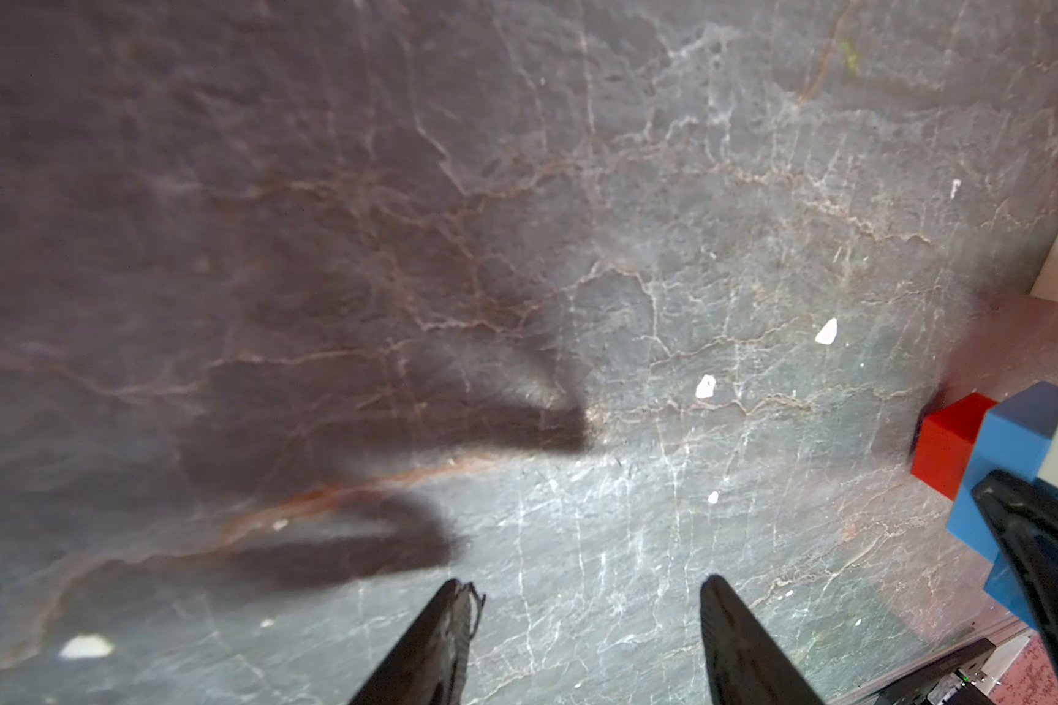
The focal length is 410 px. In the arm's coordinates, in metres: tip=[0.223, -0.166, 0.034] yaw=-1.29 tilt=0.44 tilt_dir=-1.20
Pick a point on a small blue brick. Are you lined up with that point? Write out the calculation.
Small blue brick: at (1023, 419)
Going straight down, the gripper lands at: (548, 525)
Error right in the image ≈ 0.169 m
Error up in the image ≈ 0.006 m
Image right, in the arm's axes = (cos(yaw), sin(yaw)) = (cos(-1.29), sin(-1.29)) = (0.277, -0.961)
Image up, in the arm's axes = (-sin(yaw), cos(yaw)) = (0.961, 0.277)
Move = error right · image right + error up · image up = 0.169 · (0.277, -0.961) + 0.006 · (0.961, 0.277) = (0.053, -0.161) m
New position = tip + move = (0.223, -0.166) + (0.053, -0.161) = (0.276, -0.327) m
Distance to move = √(0.053² + (-0.161)²) = 0.169 m
Lined up (within 0.02 m)? 0.169 ≥ 0.02, so no
